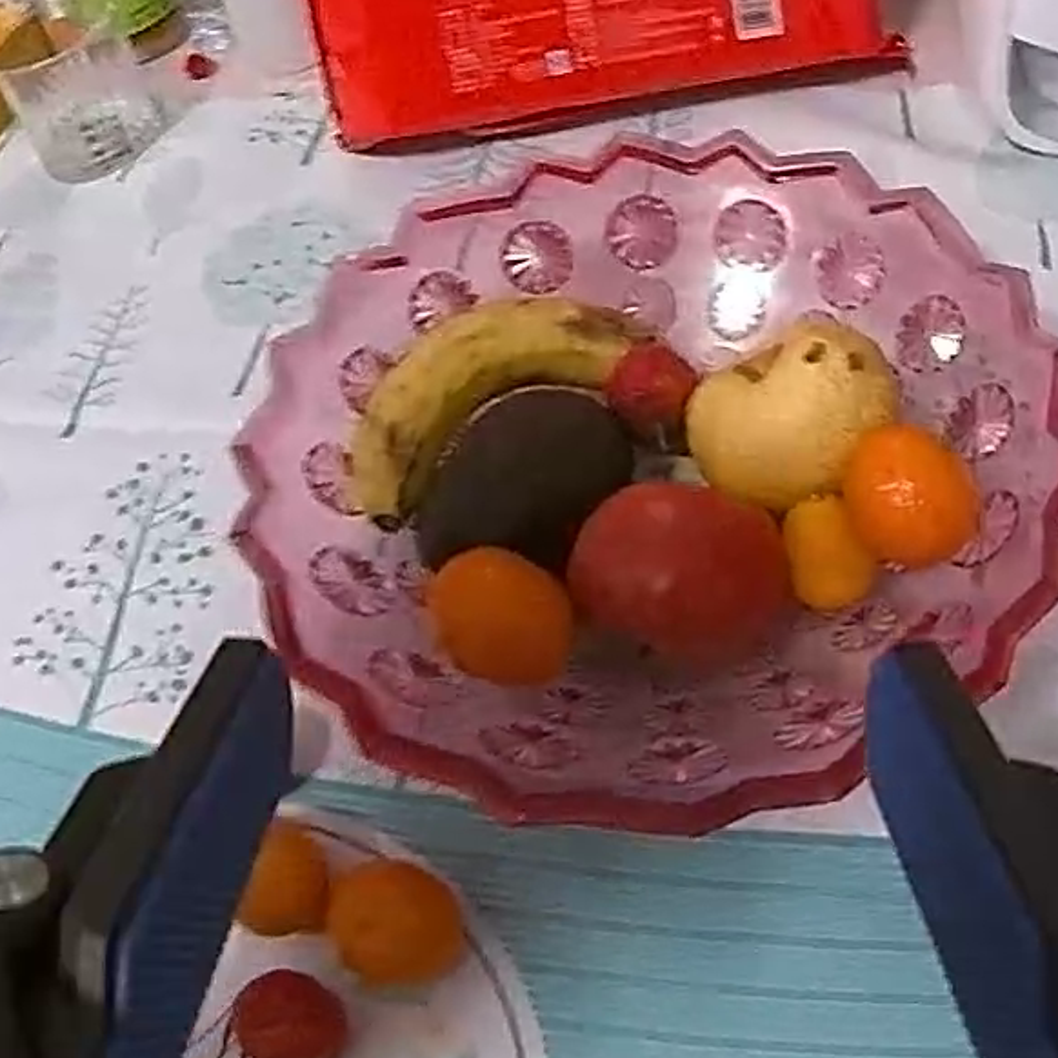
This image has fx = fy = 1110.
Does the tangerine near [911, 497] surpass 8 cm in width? No.
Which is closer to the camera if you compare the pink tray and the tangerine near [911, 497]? tangerine
